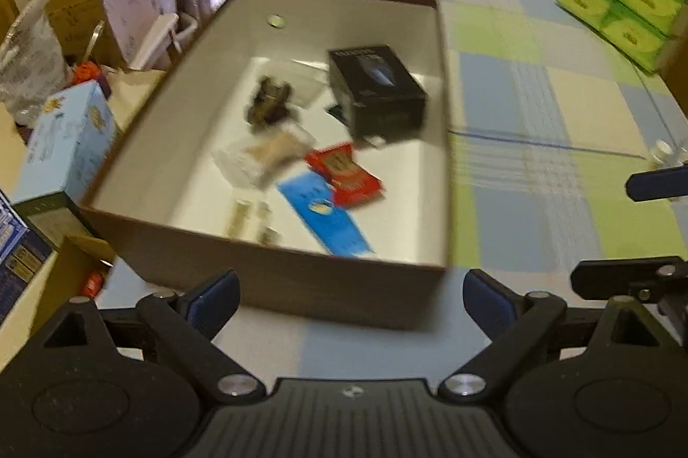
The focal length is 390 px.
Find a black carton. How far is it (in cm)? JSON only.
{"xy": [376, 91], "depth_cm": 39.2}
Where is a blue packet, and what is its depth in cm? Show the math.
Location: (323, 216)
Edges: (308, 230), (339, 207)
Size in the image = √((339 - 308)² + (230 - 207)²) = 39 px
Actual size ≈ 3.6 cm
Depth = focal length × actual size / size in the image = 390 × 3.6 / 39 = 36.0 cm
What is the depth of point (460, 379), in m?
0.061
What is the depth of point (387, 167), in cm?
40.6
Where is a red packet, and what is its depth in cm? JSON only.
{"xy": [345, 174], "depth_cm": 36.7}
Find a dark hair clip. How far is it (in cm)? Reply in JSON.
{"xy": [268, 100], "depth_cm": 39.7}
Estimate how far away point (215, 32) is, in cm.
39.2
